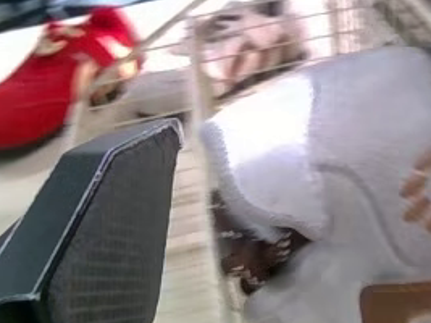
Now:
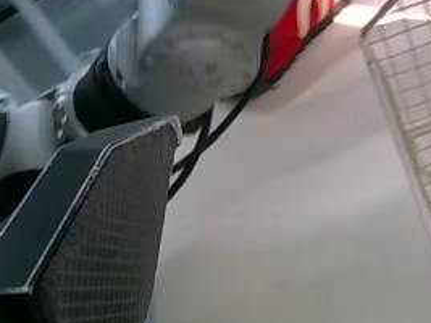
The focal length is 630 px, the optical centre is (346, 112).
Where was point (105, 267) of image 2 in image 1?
on the gripper
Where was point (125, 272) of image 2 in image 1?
on the gripper
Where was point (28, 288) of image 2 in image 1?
on the gripper
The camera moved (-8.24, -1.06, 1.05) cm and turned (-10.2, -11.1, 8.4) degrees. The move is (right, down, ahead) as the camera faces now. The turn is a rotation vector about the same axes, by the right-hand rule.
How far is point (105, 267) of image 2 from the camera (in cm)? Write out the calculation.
Same point in image 1: it moves with the camera, so can't triangulate
Depth by eye: about 7.4 cm
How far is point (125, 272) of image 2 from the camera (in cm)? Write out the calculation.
Same point in image 1: it moves with the camera, so can't triangulate
Depth by eye: about 8.0 cm
